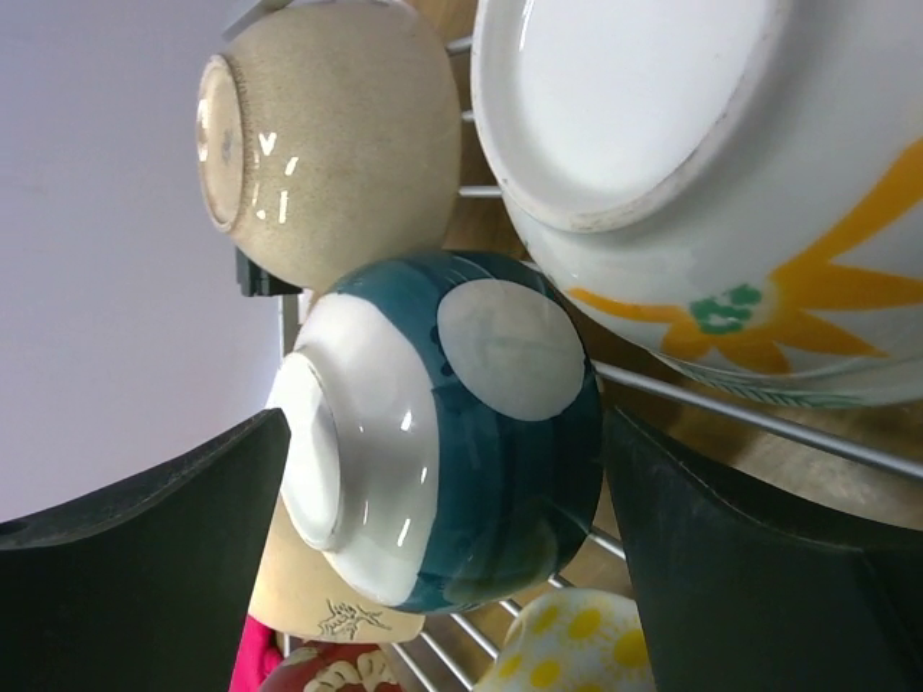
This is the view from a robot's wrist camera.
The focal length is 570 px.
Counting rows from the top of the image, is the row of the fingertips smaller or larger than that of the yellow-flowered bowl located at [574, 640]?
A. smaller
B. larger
A
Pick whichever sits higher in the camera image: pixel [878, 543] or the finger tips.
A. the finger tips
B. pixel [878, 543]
A
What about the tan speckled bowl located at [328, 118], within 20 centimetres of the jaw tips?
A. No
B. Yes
B
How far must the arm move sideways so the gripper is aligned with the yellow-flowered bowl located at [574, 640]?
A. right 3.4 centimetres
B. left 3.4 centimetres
A
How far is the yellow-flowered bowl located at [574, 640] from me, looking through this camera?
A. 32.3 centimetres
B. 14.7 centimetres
B
